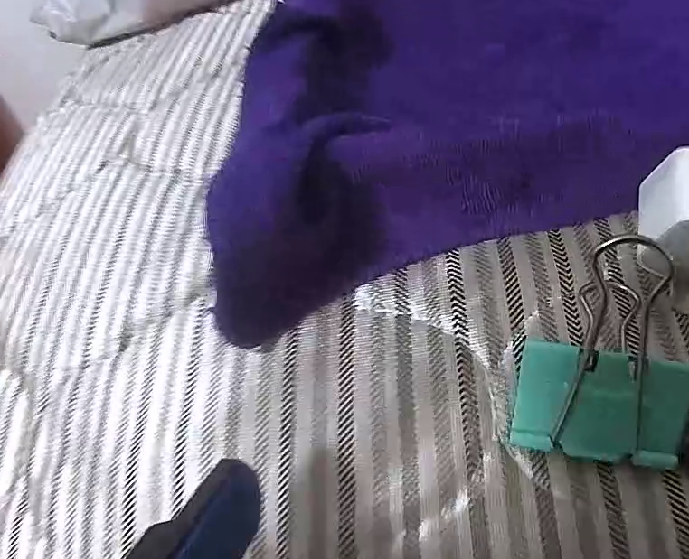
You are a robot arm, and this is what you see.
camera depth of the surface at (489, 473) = 12.3 centimetres
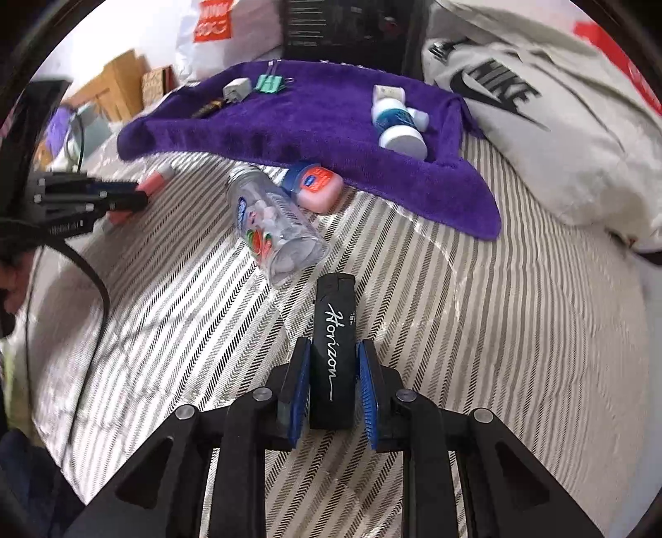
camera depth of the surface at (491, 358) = 12.6 centimetres
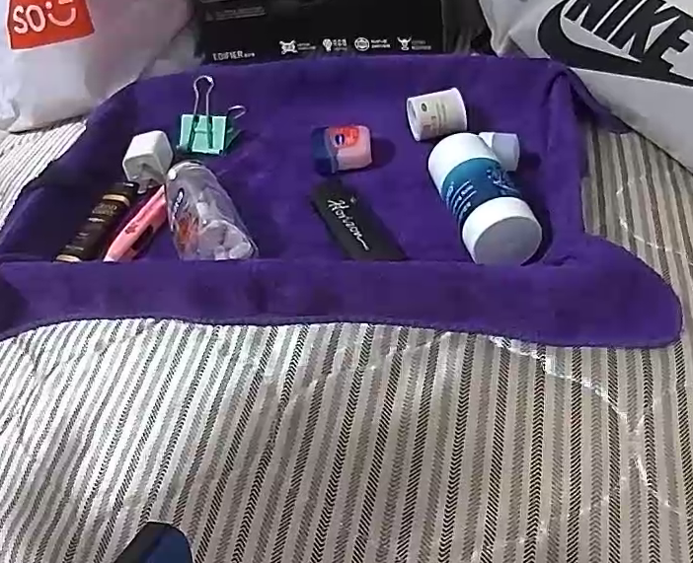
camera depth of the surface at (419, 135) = 37.1 centimetres
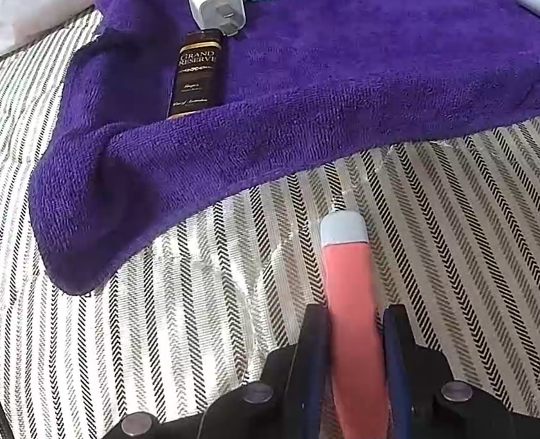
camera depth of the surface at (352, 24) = 20.3 centimetres
